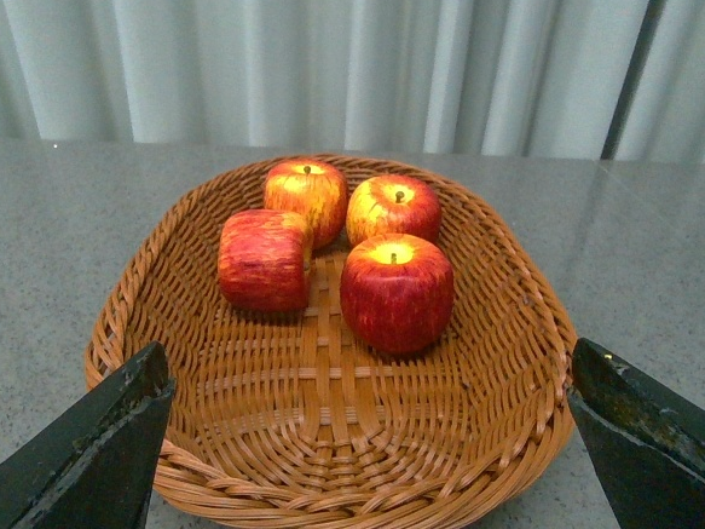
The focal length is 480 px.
How far are the gripper fingertips from the apples (centimetres)?
16.2
